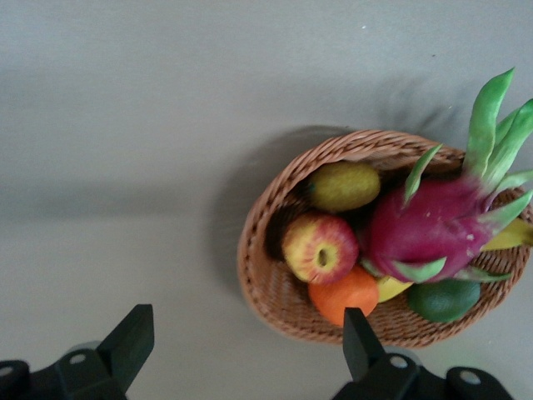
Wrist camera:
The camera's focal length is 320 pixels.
**Sweeping the gripper from the image's right edge toward its left edge, which object does it meet first, the apple at (x=319, y=242) or the banana at (x=517, y=233)?
(a) the banana
(b) the apple**
(a)

**In a photo editor, should I drag the yellowish fruit at (x=343, y=185) right or left to bring it horizontally closer to the banana at (x=517, y=233)?
(a) right
(b) left**
(a)

